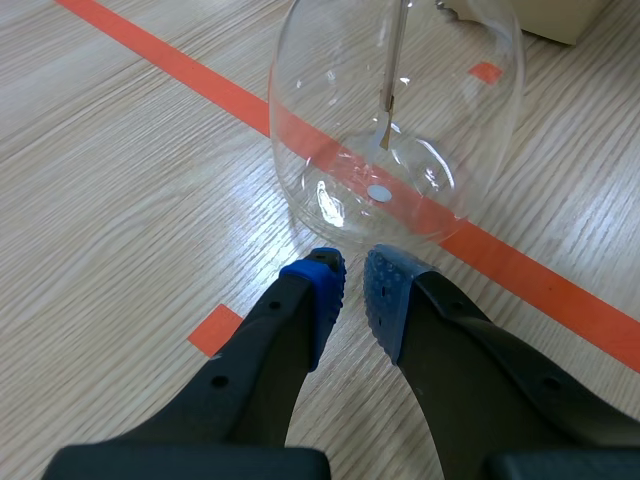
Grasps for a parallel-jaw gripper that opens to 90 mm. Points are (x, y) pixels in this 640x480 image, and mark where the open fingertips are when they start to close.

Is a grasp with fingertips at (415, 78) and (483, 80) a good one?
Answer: No

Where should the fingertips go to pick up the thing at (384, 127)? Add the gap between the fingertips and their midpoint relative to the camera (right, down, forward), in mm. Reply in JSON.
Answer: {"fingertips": [[356, 126], [413, 126]], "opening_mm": 29, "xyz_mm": [31, -62, 201]}

